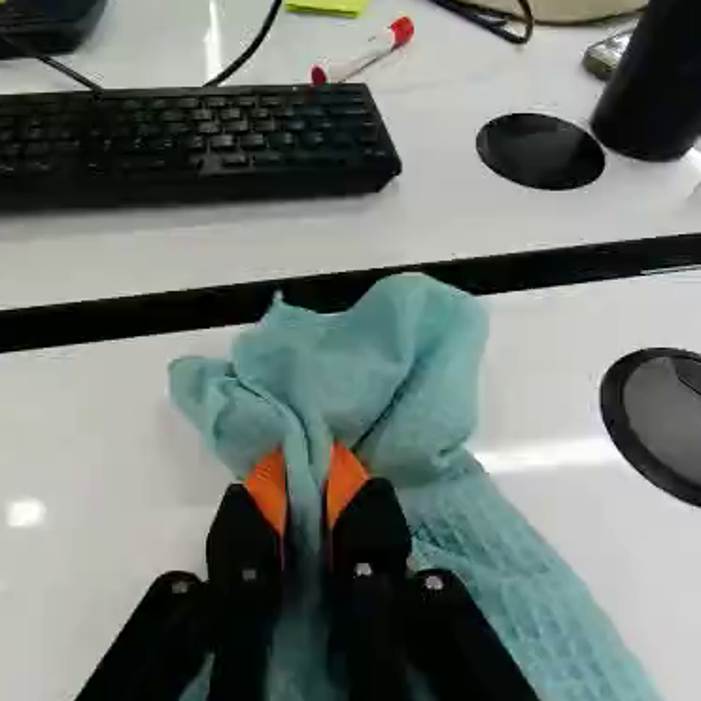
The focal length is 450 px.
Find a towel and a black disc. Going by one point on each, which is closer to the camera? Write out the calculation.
Towel: pixel (380, 375), depth: about 19.0 cm
Black disc: pixel (539, 152), depth: about 32.3 cm
Compare the depths: 19.0 < 32.3
Answer: towel
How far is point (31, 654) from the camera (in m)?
0.17
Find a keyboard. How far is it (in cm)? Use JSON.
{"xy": [78, 148], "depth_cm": 28.3}
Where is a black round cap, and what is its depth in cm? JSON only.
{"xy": [686, 420], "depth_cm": 22.4}
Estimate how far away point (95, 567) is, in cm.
19.2
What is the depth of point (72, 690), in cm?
17.0
